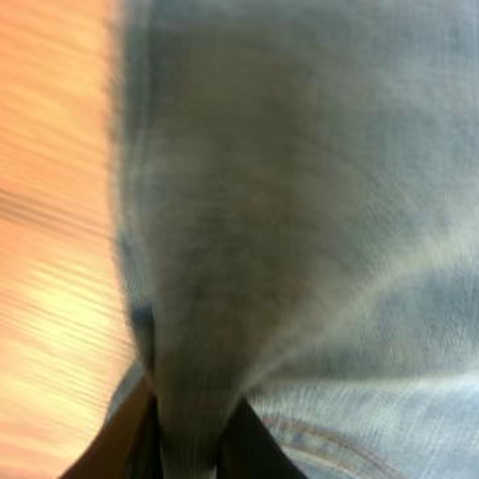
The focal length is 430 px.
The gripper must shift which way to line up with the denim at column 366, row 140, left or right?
right
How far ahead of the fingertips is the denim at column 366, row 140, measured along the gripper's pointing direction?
5.5 cm
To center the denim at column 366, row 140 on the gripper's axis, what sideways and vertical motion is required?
right: 5.3 cm and up: 4.5 cm
